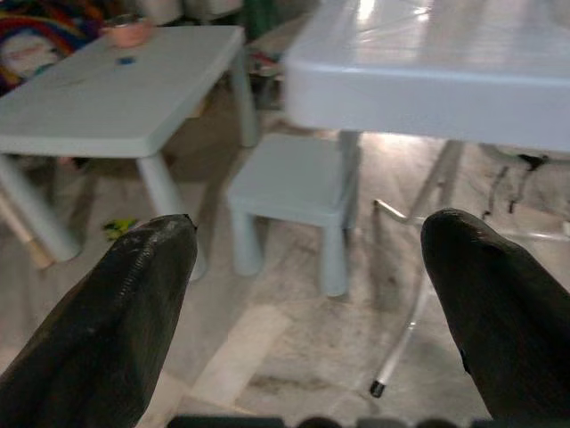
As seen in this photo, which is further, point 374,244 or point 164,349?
point 374,244

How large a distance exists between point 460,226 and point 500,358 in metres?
0.031

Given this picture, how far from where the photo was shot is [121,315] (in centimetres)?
6.1

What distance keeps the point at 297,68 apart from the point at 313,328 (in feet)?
2.495

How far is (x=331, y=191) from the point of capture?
821mm

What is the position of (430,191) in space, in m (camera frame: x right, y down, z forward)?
(0.297, -0.048, 0.757)

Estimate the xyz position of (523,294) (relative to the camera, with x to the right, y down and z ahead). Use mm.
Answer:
(42, 14, 64)

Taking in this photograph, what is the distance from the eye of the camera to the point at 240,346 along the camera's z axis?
874mm

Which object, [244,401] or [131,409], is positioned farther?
[244,401]

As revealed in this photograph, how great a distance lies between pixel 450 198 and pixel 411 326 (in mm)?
289

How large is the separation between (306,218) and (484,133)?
598mm

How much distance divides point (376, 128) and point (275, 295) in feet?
2.553

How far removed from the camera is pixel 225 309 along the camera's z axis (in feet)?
3.082

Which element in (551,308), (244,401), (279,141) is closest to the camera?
(551,308)

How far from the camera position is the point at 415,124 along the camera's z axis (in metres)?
0.224

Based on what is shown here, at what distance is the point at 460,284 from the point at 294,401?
0.804m

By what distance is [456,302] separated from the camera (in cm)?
8.3

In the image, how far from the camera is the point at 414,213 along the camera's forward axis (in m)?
0.857

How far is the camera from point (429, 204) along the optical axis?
1.033 metres

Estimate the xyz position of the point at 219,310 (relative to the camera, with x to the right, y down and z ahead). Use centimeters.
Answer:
(-17.7, 24.8, 93.9)

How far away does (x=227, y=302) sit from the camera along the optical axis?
0.953 meters

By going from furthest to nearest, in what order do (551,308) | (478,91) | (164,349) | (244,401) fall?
(244,401)
(478,91)
(164,349)
(551,308)

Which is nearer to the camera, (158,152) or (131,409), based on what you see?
(131,409)
